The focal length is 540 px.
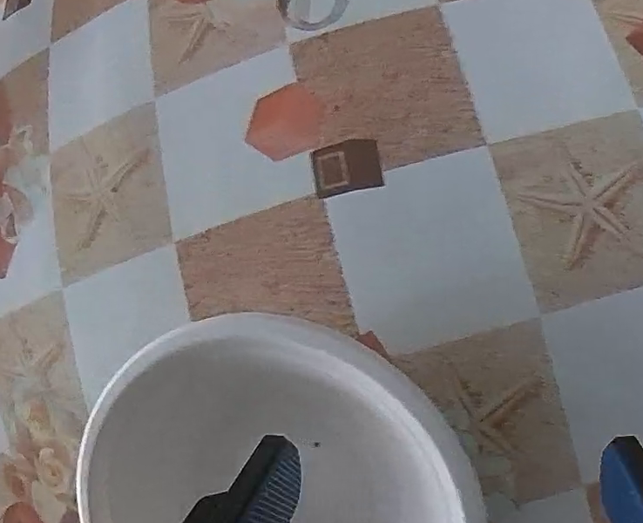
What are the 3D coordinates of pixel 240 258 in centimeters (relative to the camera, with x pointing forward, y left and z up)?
(20.8, 3.2, 0.1)

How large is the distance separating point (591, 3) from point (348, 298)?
158mm

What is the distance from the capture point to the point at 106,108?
23.4 cm

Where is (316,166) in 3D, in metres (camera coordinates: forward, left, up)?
(0.205, 0.003, 0.036)

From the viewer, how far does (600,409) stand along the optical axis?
0.168 m

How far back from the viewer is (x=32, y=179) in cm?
24.1

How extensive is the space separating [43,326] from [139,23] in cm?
14.7

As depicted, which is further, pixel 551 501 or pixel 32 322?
pixel 32 322

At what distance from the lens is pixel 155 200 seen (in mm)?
221

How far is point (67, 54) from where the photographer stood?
0.806 feet

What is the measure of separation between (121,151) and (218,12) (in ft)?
0.245

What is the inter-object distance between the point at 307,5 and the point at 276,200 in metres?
0.088

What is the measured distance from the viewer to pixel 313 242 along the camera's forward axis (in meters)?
0.202

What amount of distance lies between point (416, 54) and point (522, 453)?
6.23 inches

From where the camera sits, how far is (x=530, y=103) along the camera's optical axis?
188mm

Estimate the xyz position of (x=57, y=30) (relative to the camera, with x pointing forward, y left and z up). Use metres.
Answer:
(0.251, 0.151, 0.125)

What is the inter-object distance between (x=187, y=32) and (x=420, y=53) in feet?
0.353

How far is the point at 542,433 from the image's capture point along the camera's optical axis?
0.172m

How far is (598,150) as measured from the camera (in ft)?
0.590
